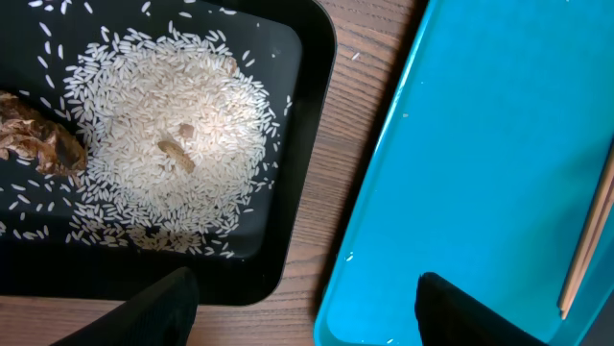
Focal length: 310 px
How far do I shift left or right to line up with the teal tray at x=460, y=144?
12.2 cm right.
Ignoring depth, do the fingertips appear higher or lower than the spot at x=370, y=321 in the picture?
Higher.
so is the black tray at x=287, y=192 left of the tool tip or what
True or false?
True.
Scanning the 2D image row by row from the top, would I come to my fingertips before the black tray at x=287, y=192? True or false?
False.
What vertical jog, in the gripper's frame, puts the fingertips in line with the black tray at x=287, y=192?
3.1 cm down.
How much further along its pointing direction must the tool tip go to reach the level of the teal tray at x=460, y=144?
16.1 cm.
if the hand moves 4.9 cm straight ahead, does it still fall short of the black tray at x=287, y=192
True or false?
True.
